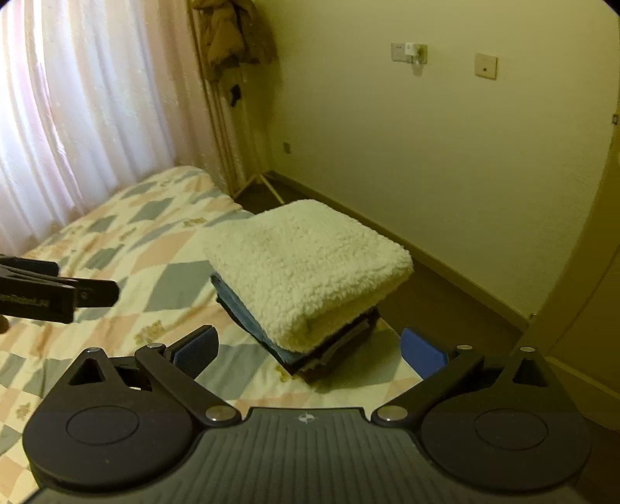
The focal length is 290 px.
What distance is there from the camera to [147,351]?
0.083 meters

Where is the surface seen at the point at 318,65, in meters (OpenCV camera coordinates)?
(0.051, -1.103, 1.347)

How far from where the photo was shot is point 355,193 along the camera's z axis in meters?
1.686

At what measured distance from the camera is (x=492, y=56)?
660 mm

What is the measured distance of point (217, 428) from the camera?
0.053m

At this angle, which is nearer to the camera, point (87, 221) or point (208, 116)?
point (87, 221)

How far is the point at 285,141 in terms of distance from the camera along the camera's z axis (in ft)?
6.572

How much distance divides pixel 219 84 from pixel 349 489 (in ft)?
6.730

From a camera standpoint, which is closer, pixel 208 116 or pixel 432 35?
pixel 432 35

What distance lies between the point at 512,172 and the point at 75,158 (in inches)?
89.86

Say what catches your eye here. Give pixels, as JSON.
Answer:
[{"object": "dark garment", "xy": [329, 347]}]

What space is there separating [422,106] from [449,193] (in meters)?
0.405

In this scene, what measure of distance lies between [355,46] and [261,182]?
1278 mm

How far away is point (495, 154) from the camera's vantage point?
884 mm

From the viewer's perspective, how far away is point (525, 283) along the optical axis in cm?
100.8

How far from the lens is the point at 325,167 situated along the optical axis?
5.890 ft

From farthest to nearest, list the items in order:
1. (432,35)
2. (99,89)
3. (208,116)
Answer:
(208,116), (99,89), (432,35)

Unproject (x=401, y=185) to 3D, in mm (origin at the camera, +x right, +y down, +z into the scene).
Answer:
(462, -391, 1367)
